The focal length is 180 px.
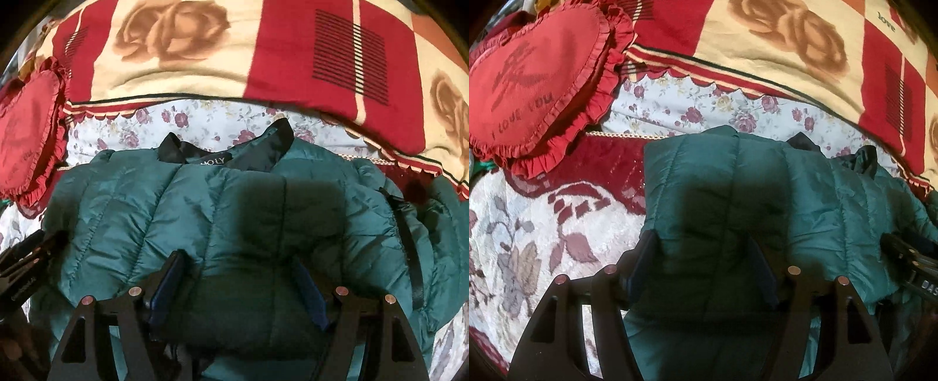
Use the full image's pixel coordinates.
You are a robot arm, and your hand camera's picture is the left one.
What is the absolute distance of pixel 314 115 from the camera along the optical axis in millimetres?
189

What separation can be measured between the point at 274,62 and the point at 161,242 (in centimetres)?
22.2

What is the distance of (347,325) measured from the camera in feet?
0.161

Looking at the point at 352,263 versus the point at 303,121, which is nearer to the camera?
the point at 352,263

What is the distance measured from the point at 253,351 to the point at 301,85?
0.799 ft

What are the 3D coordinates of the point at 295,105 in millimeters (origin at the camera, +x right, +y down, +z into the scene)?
(69, -120, 178)

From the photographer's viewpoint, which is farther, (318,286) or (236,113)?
(236,113)

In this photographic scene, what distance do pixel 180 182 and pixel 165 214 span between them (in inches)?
1.15

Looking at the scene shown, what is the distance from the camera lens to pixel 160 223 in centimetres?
11.4

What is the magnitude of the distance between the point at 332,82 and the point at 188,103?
18.6cm

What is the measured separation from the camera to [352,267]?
9.2 centimetres

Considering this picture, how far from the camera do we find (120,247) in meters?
0.101

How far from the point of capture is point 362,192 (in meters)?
0.118

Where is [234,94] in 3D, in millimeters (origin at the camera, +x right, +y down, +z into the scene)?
(-2, -133, 182)

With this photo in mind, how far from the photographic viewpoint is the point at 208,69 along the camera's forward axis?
0.169 metres

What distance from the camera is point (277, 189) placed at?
12.6cm

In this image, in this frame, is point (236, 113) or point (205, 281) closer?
point (205, 281)
